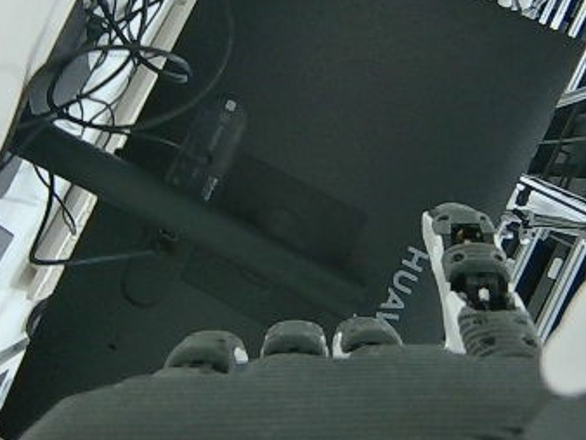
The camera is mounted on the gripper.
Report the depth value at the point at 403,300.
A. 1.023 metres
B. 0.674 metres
B

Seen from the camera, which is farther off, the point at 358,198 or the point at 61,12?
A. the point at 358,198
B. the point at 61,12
A

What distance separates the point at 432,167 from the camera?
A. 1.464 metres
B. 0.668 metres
B

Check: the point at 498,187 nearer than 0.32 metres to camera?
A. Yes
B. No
B

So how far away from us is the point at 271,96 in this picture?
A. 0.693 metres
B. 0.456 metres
A

